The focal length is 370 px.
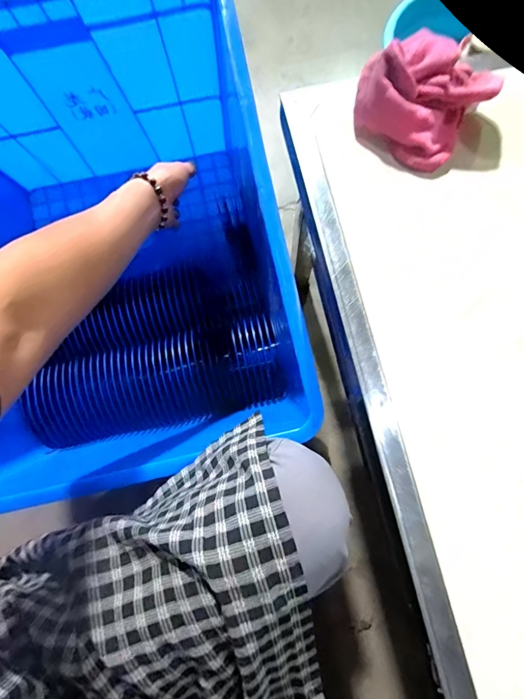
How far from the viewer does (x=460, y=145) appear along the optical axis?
40.0cm

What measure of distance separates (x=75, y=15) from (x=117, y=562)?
0.627 meters

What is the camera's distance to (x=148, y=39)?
1.697 ft

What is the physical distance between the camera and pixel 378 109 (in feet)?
1.243

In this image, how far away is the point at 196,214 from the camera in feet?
2.620

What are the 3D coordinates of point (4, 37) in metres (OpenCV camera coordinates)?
(-0.326, -0.395, 0.467)

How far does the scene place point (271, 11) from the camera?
3.545ft

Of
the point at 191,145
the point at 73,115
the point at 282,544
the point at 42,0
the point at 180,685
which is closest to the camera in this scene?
the point at 282,544

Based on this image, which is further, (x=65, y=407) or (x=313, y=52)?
(x=313, y=52)

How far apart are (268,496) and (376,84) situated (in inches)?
15.77

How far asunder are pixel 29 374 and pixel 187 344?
378mm

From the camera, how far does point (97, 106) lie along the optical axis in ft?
2.020

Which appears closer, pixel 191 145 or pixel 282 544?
pixel 282 544

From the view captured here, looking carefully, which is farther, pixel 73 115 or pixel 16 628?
pixel 73 115

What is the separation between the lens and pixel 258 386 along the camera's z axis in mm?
689

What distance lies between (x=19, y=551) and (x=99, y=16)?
2.137 ft

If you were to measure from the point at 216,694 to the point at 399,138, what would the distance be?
1.769 feet

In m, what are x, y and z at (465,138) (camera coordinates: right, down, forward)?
(0.222, -0.230, 0.401)

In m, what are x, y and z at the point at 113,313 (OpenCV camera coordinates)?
(-0.254, -0.061, 0.630)

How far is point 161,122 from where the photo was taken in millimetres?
688

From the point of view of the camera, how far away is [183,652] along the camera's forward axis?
0.282 meters

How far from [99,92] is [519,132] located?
59.9 centimetres

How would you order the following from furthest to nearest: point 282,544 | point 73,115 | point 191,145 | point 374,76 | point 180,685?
point 191,145 → point 73,115 → point 374,76 → point 180,685 → point 282,544
